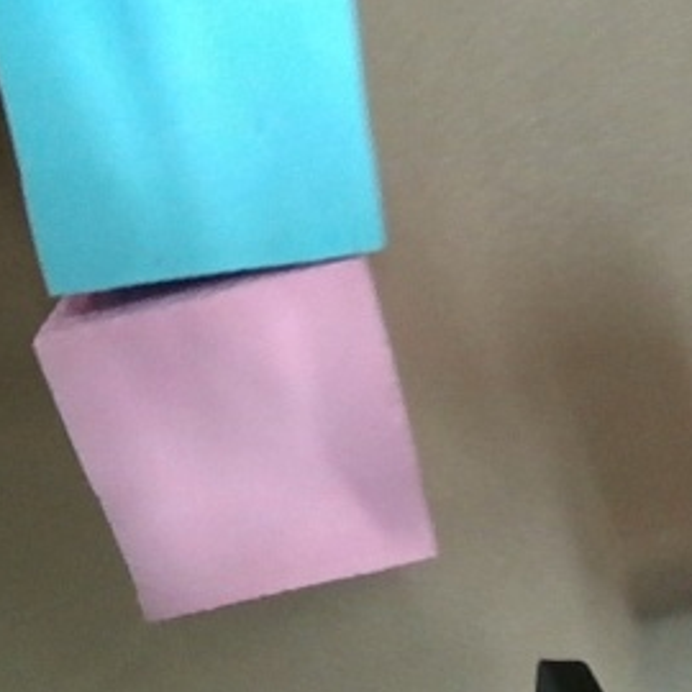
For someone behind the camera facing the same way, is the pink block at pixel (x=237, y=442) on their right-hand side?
no
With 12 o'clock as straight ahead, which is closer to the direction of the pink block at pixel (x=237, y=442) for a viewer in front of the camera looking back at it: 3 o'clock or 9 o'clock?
3 o'clock
